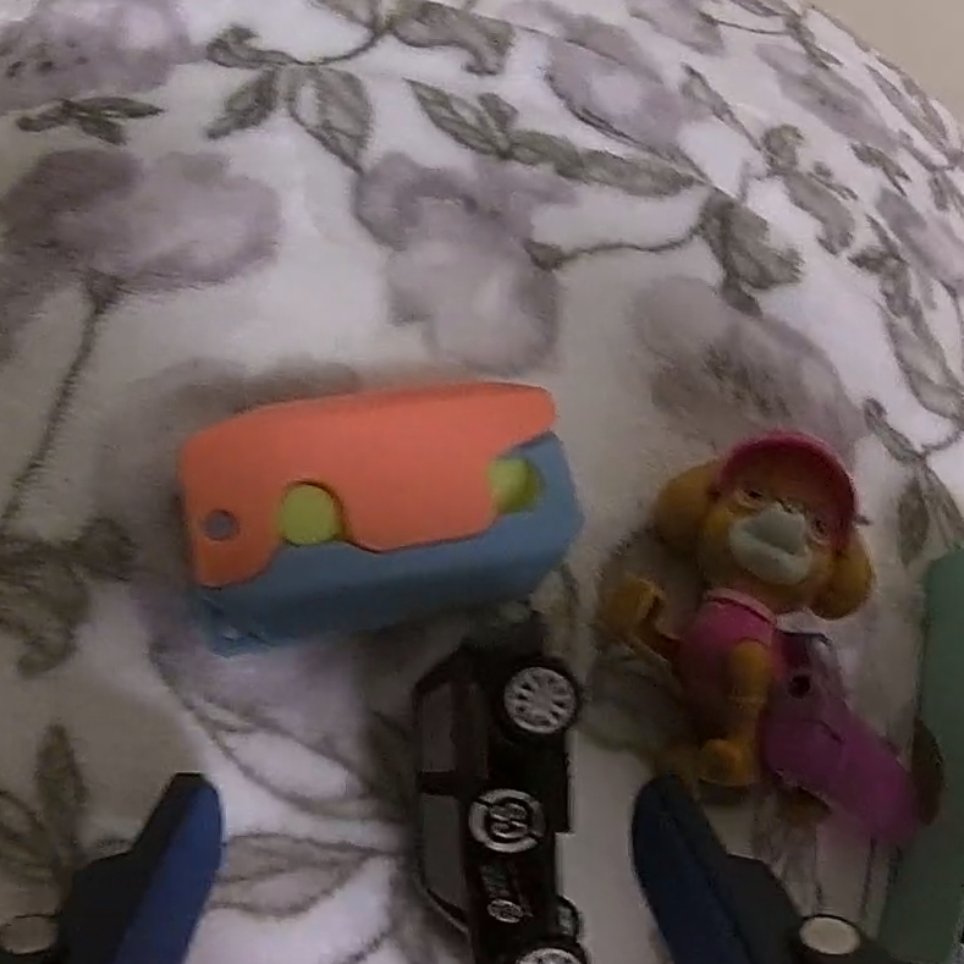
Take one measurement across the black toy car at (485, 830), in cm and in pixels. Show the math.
Actual span: about 2.3 cm
Edge pixels: (420, 833), (568, 827)
Apparent span = sqrt((568 - 420)^2 + (833 - 827)^2) = 148 px
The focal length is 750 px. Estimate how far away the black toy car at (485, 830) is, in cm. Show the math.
Distance = focal length * actual span / apparent span = 750 * 2.3 / 148 = 11.7 cm
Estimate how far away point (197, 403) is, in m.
0.138
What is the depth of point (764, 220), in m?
0.188
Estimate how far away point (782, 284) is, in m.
0.186
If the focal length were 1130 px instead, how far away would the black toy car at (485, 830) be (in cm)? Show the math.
Distance = focal length * actual span / apparent span = 1130 * 2.3 / 148 = 17.6 cm
